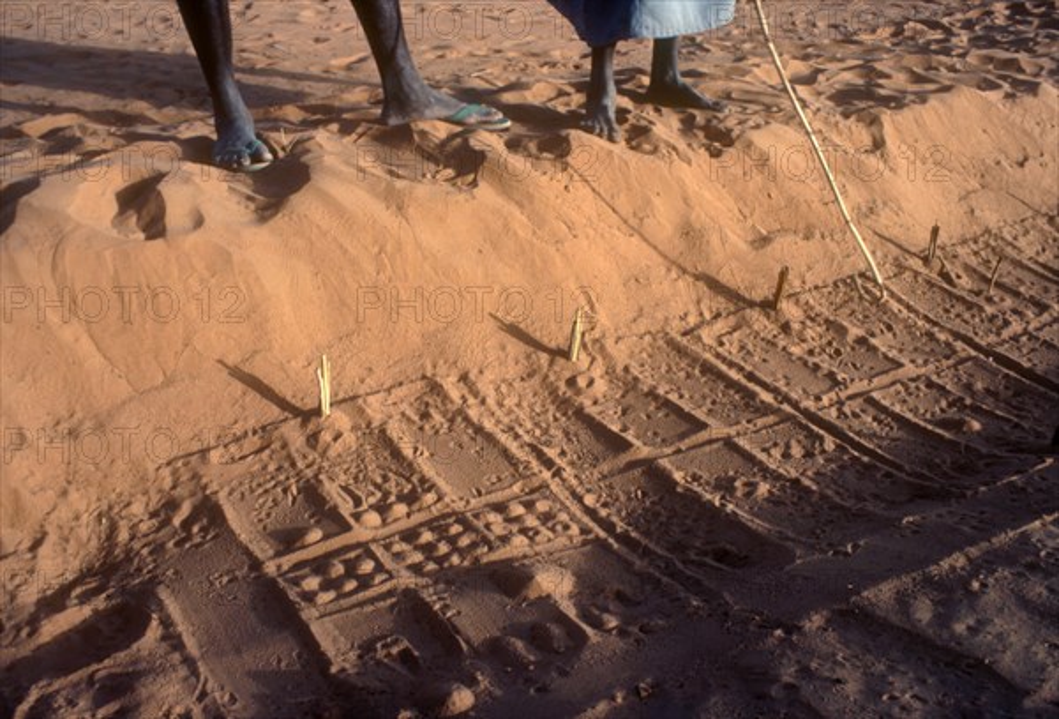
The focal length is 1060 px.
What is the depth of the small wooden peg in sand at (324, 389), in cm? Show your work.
Endpoints: (321, 354), (327, 417)
Real span ≈ 18.5 cm
Span in the image = √((327 − 321)² + (417 − 354)²) = 63 px
Distance = focal length × real span / span in the image = 1060 × 18.5 / 63 = 311.3 cm
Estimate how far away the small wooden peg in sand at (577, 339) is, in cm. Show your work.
Endpoints: (581, 309), (572, 362)
Real span ≈ 17.7 cm
Span in the image = √((581 − 572)² + (362 − 309)²) = 54 px
Distance = focal length × real span / span in the image = 1060 × 17.7 / 54 = 347.4 cm
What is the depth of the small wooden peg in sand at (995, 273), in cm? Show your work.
Endpoints: (1000, 255), (987, 295)
Real span ≈ 16.6 cm
Span in the image = √((1000 − 987)² + (295 − 255)²) = 42 px
Distance = focal length × real span / span in the image = 1060 × 16.6 / 42 = 419.0 cm
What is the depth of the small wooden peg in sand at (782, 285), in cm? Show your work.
Endpoints: (786, 265), (775, 311)
Real span ≈ 17.0 cm
Span in the image = √((786 − 775)² + (311 − 265)²) = 47 px
Distance = focal length × real span / span in the image = 1060 × 17.0 / 47 = 383.4 cm
